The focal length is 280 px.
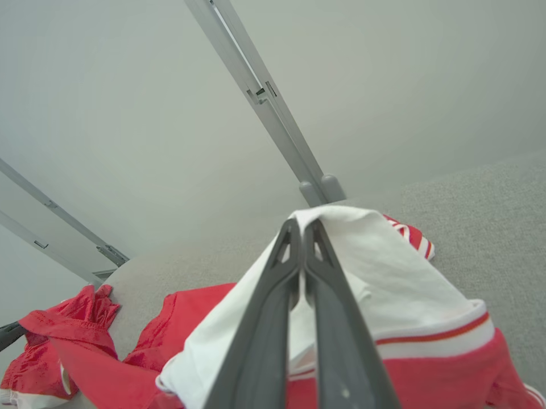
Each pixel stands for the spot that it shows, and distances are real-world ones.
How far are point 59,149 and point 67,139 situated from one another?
7.5cm

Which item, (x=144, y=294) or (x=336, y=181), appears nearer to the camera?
(x=144, y=294)

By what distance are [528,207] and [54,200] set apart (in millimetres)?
1425

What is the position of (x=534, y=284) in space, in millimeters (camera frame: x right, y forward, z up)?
(198, 196, -61)

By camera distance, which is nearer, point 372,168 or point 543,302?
point 543,302

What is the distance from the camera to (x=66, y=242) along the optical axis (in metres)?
1.251

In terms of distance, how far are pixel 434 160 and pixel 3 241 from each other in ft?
3.961

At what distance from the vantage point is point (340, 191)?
736 millimetres

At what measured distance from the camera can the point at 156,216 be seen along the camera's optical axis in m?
1.037

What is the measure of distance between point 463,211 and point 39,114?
1087mm

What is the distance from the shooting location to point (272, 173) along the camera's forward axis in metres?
0.763

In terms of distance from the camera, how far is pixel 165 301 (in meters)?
0.415

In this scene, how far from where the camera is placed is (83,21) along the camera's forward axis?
61.8cm

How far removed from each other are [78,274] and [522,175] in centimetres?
121.8

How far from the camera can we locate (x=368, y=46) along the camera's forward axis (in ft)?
1.618

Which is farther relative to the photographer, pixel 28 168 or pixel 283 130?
pixel 28 168

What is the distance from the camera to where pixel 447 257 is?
250mm

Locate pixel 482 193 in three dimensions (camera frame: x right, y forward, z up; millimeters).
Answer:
(228, 289, 12)

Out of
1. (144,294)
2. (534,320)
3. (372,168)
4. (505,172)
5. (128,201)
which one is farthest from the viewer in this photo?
(128,201)

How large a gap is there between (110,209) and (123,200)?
0.104 meters

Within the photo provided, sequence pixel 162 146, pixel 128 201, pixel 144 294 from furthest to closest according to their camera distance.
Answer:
1. pixel 128 201
2. pixel 162 146
3. pixel 144 294

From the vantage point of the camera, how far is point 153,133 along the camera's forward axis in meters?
0.780

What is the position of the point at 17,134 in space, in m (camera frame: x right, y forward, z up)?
(-0.825, 0.931, 0.227)
